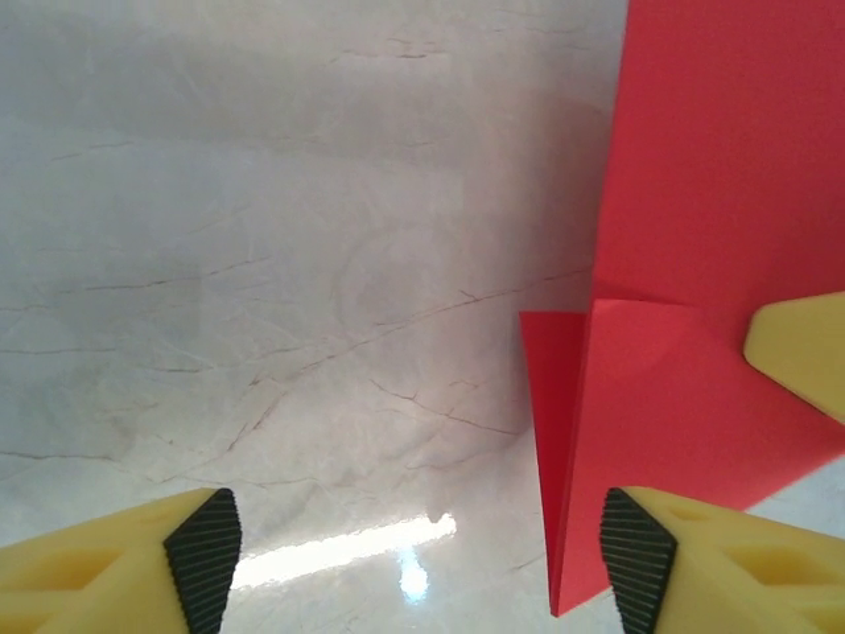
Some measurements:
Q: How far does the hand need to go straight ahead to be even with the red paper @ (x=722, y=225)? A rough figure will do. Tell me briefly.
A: Still 68 millimeters.
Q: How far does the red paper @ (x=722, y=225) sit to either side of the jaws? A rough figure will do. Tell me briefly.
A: For the red paper @ (x=722, y=225): 83 millimeters to the right.
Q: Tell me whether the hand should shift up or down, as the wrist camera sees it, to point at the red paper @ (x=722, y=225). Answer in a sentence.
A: Shift up.
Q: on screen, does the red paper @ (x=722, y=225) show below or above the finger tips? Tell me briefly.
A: The red paper @ (x=722, y=225) appears above the finger tips in the photo.
